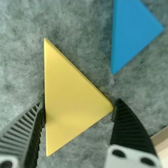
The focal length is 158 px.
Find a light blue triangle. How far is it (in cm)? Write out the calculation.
Location: (129, 31)
Edge pixels: (112, 36), (154, 38)
Size in pixels = √((154 - 112)² + (38 - 36)²) = 42 px
Actual size ≈ 2.3 cm
Distance = focal length · actual size / size in pixels = 158 · 2.3 / 42 = 8.7 cm
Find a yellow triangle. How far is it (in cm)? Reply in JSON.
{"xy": [66, 101], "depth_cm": 11.1}
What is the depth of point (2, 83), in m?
0.107
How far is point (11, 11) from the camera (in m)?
0.083
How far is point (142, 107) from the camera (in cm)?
11.9
